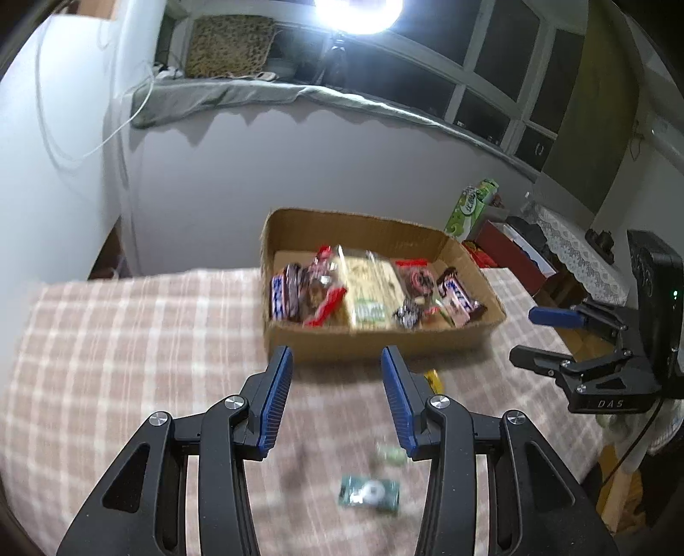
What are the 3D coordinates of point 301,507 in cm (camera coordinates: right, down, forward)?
(-2.6, 16.2, 13.9)

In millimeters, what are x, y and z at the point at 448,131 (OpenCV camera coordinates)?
(347, -479, 666)

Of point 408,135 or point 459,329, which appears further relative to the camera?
point 408,135

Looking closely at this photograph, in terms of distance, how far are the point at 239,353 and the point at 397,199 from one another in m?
0.729

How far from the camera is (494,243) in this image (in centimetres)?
81.5

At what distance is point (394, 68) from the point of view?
107.3 centimetres

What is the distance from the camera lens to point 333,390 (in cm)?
22.1

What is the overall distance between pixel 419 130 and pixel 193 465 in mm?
846

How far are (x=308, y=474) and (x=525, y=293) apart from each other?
0.484m

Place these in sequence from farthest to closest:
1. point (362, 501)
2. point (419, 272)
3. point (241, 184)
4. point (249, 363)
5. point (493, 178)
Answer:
point (493, 178), point (241, 184), point (419, 272), point (249, 363), point (362, 501)

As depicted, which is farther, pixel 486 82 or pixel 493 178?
pixel 486 82

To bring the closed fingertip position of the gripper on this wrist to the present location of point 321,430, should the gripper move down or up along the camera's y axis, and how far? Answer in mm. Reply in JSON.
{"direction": "down", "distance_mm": 84}

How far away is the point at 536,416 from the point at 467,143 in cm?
82.2

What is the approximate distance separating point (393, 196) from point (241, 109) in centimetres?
51.9

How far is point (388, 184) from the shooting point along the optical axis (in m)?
0.749

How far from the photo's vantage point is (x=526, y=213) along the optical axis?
1.056 meters

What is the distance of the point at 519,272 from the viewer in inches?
29.19

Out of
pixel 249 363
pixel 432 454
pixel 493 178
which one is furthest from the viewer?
pixel 493 178

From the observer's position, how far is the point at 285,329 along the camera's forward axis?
0.596 ft

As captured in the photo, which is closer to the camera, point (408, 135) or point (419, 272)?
point (419, 272)

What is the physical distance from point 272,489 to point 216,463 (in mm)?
143

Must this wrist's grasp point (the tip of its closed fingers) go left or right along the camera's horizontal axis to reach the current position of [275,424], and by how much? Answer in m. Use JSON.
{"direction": "left", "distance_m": 0.021}

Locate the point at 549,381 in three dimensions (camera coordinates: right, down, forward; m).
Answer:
(0.312, 0.142, 0.273)

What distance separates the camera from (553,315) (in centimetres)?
18.6

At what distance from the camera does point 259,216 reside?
0.689 m

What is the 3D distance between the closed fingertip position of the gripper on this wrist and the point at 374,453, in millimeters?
122

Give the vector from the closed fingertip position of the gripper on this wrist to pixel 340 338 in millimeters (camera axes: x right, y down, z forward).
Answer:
(2, 6, 66)
